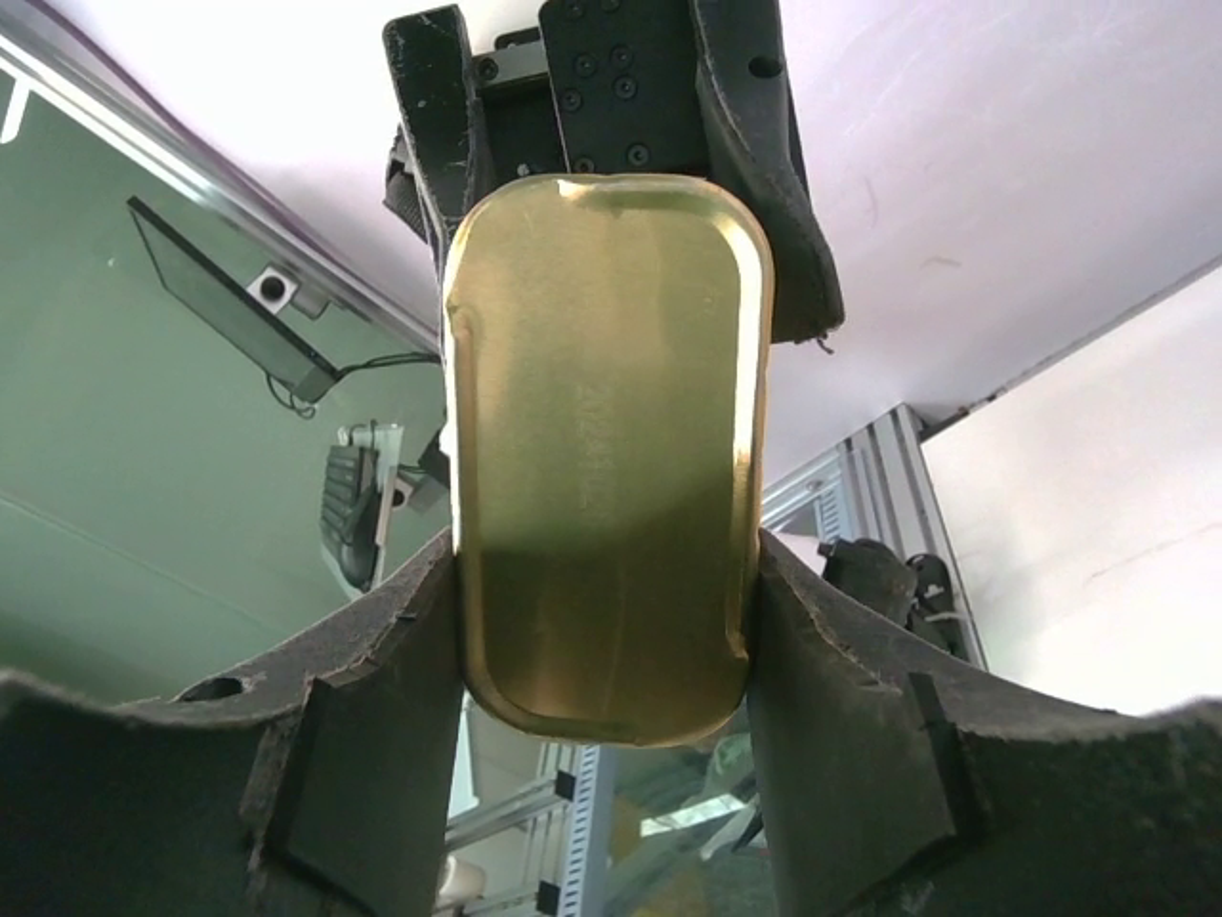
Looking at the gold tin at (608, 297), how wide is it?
0.048 m
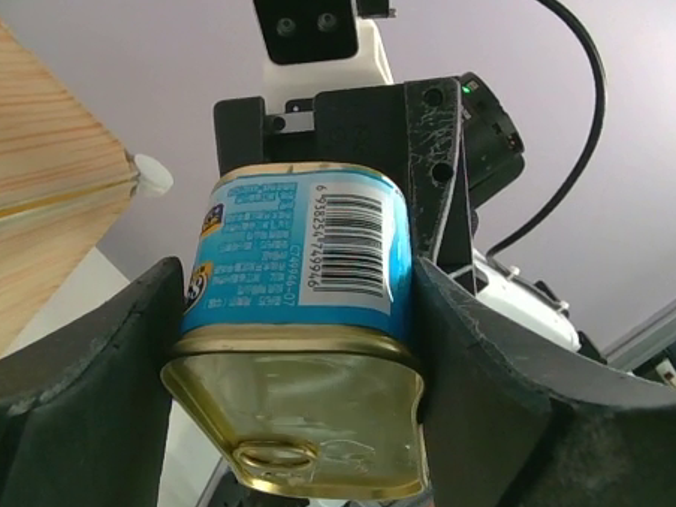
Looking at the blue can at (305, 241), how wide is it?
0.047 m
